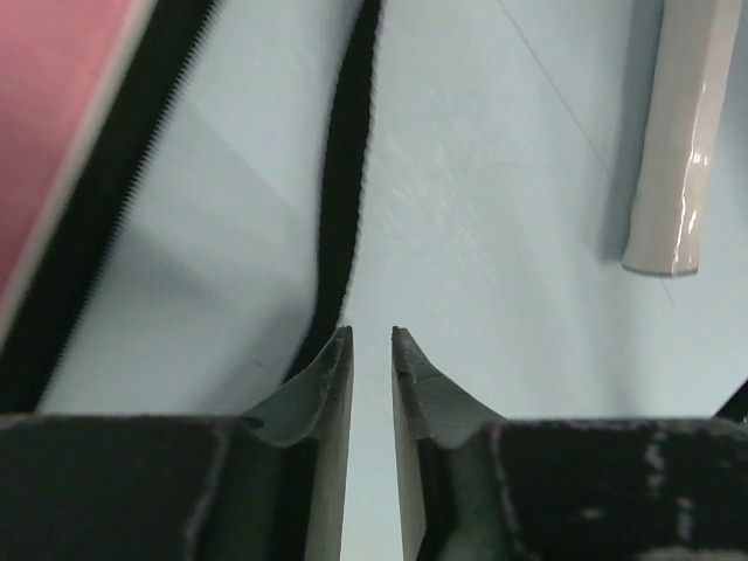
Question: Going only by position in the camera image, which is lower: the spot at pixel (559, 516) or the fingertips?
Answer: The spot at pixel (559, 516) is lower in the camera image.

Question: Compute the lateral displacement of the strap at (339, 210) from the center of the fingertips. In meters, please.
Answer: Maybe 0.012 meters left.

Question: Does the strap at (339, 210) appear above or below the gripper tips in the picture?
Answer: In the picture, the strap at (339, 210) is above the gripper tips.

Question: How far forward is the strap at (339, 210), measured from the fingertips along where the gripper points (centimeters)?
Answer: Around 4.4 centimeters to go.

